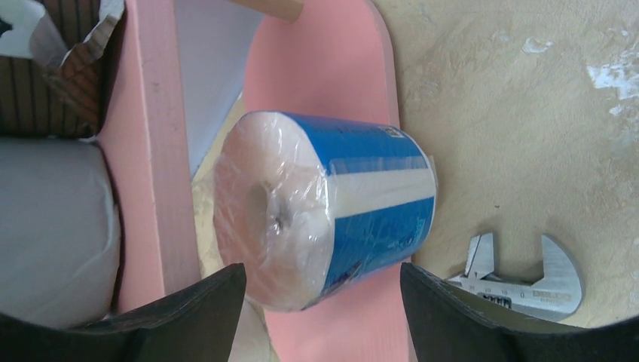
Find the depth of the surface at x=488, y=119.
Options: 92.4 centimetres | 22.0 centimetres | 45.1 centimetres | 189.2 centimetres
22.0 centimetres
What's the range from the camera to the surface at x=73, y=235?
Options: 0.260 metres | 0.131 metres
0.131 metres
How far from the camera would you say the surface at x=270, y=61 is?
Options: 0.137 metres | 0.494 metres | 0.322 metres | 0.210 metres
0.322 metres
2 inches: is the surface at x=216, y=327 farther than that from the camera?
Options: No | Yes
Yes
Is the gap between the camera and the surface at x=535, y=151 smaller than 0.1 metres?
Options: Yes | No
No
